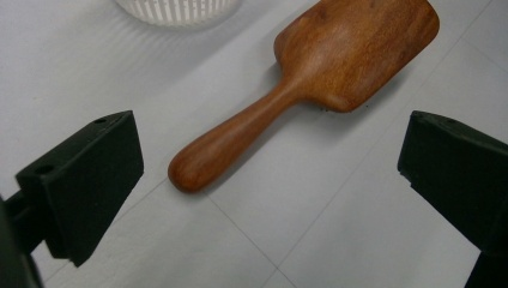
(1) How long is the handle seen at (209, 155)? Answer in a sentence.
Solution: In the real world, the longest dimension of the handle seen at (209, 155) is about 9.8 cm.
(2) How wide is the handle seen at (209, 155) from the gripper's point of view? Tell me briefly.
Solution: Width-wise, the handle seen at (209, 155) comes in at 2.3 cm.
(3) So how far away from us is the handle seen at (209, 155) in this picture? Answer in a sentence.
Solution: The picture puts the handle seen at (209, 155) at a depth of 16.6 cm.
